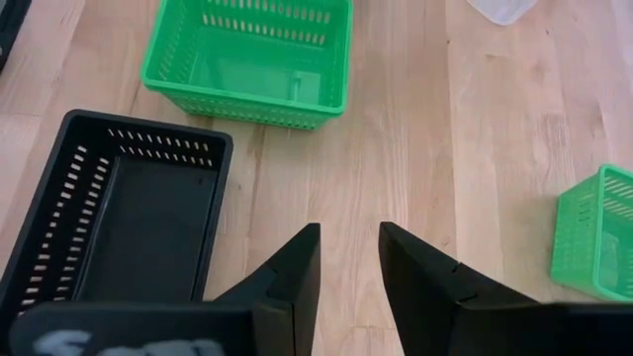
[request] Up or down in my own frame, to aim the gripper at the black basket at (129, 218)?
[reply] down
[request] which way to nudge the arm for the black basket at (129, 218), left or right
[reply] left
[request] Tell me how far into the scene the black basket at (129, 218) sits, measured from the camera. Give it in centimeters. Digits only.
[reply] 25.2
